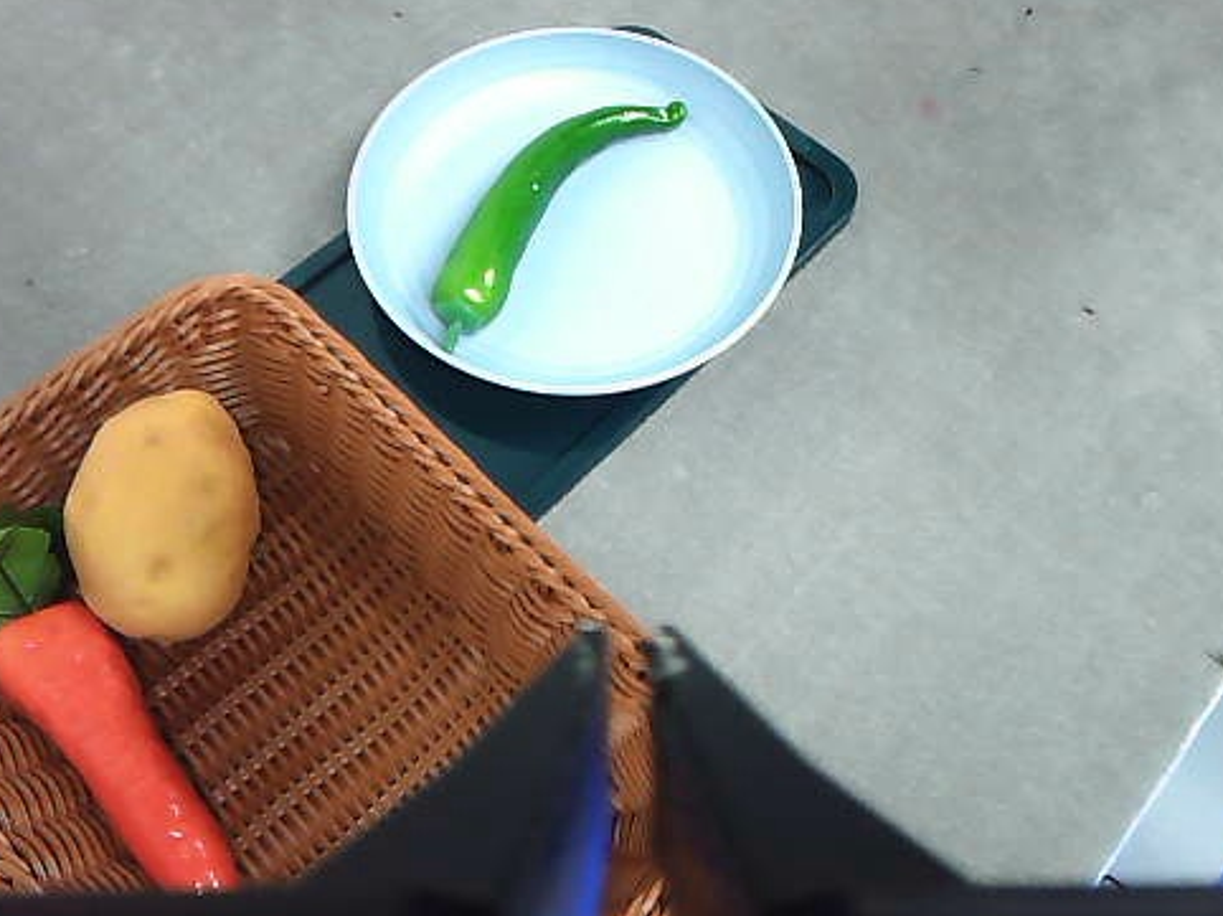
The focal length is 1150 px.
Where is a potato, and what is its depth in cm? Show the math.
Location: (163, 513)
Opposite edges: (137, 402), (189, 637)
Apparent size = sqrt((189 - 137)**2 + (637 - 402)**2) = 241 px
True size ~ 8.7 cm
Distance = focal length * true size / apparent size = 1150 * 8.7 / 241 = 41.5 cm
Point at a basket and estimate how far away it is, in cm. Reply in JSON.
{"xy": [409, 635], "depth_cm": 43.4}
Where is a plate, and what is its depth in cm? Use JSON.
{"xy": [676, 265], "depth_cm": 52.5}
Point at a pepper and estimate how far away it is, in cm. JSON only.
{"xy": [523, 209], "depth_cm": 51.1}
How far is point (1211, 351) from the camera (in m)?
0.514
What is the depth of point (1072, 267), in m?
0.533
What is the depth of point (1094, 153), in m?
0.566
